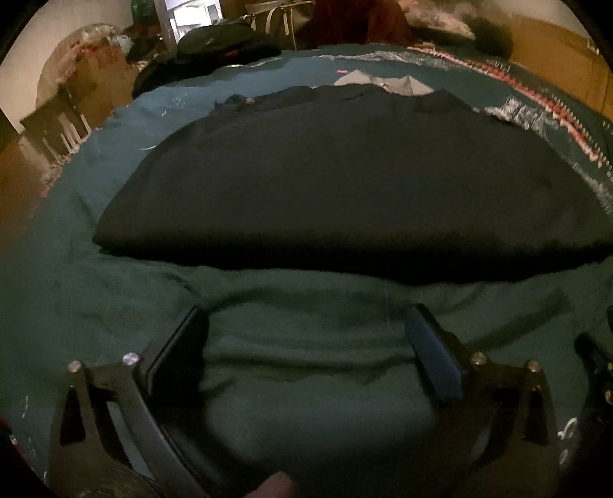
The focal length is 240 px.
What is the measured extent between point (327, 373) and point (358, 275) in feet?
0.159

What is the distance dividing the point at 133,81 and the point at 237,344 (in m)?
1.573

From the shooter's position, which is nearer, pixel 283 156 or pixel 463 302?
pixel 463 302

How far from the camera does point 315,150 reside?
149 millimetres

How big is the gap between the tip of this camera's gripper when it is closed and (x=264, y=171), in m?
0.084

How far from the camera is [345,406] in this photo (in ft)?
0.260

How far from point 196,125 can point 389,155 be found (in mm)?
196

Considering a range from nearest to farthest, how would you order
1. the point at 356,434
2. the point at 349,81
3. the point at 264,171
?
the point at 356,434, the point at 264,171, the point at 349,81

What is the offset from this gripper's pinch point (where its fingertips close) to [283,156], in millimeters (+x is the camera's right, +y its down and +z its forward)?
(-13, -94, 17)

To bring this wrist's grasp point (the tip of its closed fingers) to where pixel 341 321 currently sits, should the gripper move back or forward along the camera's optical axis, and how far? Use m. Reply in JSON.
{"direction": "back", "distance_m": 0.024}

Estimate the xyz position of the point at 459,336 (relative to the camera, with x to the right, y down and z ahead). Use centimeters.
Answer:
(8.0, 4.7, 9.5)

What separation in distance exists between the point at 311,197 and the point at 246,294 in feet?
0.190

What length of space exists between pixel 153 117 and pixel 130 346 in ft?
1.359

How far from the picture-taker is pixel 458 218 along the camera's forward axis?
98 mm

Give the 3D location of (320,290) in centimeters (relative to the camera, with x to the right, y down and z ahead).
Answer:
(0.8, 2.1, 11.1)

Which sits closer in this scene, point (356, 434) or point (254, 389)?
point (356, 434)

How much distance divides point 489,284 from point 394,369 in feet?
0.247

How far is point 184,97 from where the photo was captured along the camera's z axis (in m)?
0.376

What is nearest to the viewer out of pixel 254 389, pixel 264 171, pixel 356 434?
pixel 356 434

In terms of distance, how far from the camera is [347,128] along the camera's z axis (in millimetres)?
161

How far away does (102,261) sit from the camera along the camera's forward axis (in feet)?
0.400

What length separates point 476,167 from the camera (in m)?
0.131

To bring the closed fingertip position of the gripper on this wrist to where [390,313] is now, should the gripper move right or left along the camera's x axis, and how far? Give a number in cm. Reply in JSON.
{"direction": "right", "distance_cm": 4.3}

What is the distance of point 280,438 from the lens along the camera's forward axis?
2.69 inches

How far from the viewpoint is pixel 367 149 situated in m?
0.146

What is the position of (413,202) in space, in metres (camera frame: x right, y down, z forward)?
(0.056, -0.022, 0.109)

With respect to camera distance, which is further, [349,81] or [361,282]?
[349,81]
